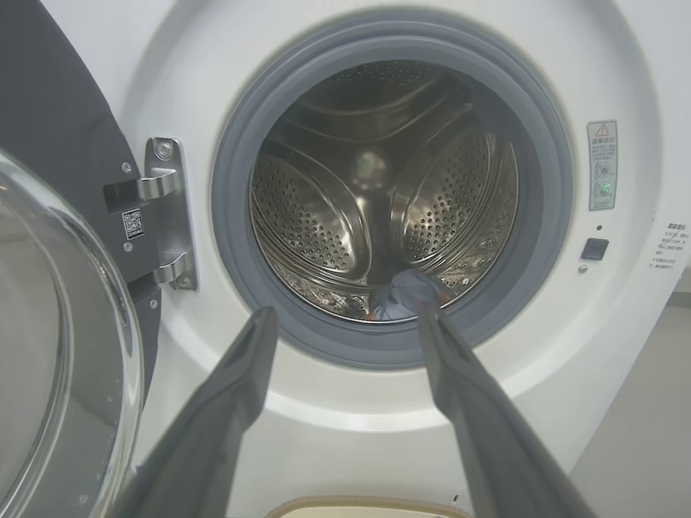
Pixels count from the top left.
| the point at <615, 223> distance from viewpoint | 12.7 inches |
| the point at <224, 59> distance to camera | 10.0 inches |
| the point at <594, 56> depth (from camera) | 10.0 inches |
| range to the point at <193, 211> | 12.0 inches |
| the point at <407, 51> distance from lens | 10.0 inches |
